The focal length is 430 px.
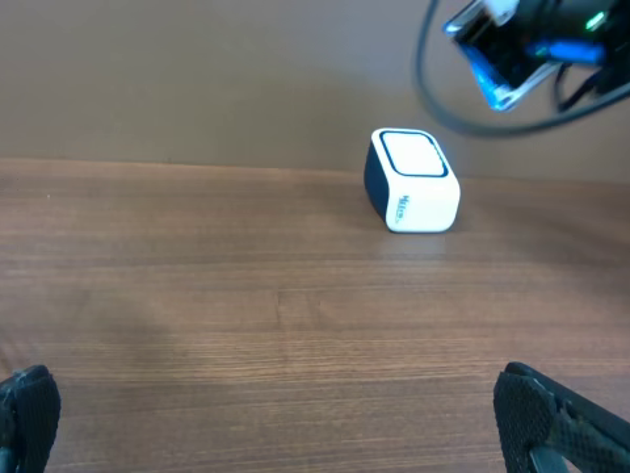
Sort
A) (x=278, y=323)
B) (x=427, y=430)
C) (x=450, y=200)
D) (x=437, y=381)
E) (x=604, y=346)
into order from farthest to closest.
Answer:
1. (x=450, y=200)
2. (x=604, y=346)
3. (x=278, y=323)
4. (x=437, y=381)
5. (x=427, y=430)

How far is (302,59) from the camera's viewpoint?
552 mm

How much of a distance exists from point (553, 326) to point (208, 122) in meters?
0.465

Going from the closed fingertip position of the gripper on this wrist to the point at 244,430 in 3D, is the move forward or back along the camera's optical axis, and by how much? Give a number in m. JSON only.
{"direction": "forward", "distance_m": 0.173}

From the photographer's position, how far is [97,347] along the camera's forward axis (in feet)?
0.998

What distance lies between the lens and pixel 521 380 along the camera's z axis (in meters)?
0.089

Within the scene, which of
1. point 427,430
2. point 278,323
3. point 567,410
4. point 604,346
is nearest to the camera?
point 567,410

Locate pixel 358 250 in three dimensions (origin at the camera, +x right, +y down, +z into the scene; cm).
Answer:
(4.7, 1.5, 46.9)

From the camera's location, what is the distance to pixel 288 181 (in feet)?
1.938

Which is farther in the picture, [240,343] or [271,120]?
[271,120]

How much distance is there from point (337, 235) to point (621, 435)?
0.421 metres

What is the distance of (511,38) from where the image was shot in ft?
1.211

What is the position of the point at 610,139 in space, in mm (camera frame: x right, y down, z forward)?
(466, -153, 709)

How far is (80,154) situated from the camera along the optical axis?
56.3 cm

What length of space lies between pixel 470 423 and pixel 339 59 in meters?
0.450

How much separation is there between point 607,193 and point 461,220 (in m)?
0.317

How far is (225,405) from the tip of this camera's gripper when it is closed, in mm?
209

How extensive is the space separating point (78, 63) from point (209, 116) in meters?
0.171

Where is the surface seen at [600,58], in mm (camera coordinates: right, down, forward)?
(176, -110, 278)

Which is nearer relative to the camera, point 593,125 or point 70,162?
point 70,162

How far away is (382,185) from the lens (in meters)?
0.515

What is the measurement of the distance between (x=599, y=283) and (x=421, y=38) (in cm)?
36.0

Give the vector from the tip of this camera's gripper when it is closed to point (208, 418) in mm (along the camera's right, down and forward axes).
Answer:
(-61, 84, 176)

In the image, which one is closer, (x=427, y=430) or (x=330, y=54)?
(x=427, y=430)

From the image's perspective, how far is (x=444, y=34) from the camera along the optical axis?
0.569m

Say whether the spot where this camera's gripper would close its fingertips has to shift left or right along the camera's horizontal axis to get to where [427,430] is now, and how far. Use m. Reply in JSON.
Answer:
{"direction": "right", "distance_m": 0.084}

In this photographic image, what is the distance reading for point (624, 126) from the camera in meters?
0.700
